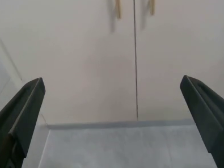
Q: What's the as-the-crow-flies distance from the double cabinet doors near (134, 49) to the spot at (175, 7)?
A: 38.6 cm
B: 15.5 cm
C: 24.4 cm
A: B
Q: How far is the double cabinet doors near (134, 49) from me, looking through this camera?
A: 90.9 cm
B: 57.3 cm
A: B
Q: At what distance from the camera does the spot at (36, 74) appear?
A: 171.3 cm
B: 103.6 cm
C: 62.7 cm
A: C
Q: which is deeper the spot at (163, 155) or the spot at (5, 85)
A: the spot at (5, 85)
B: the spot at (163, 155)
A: B
